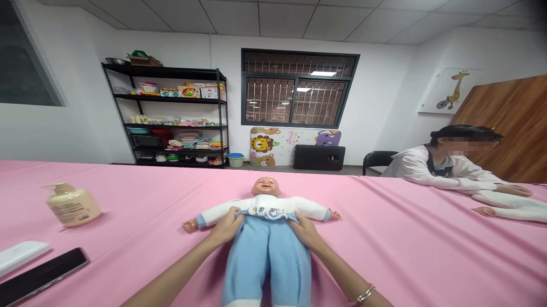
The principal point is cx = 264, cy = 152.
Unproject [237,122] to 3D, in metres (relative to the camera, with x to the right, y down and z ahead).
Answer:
(-0.458, -0.676, 2.284)

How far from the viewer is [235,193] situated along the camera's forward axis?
58.9cm

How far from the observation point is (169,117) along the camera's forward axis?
7.443 ft

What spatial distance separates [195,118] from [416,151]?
273.3 centimetres

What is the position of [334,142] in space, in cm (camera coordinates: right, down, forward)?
(130.4, -27.3, 255.2)

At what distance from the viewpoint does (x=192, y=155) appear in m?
2.392

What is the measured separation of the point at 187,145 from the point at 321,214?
2470mm

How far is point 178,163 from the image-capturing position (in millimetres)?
2529

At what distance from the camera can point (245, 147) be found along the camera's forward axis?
2.378 metres

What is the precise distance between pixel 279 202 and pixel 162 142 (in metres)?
2.675

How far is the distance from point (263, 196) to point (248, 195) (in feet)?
0.385

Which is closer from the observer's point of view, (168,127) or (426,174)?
(426,174)

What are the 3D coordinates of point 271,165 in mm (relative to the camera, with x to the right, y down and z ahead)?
(130, 305, 2488)

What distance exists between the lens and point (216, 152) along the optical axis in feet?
7.566

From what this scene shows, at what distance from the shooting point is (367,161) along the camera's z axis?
1.288 m

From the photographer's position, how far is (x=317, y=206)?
468mm

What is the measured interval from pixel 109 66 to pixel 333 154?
3640 mm

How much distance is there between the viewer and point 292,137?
2.428m

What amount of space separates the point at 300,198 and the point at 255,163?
1966 millimetres
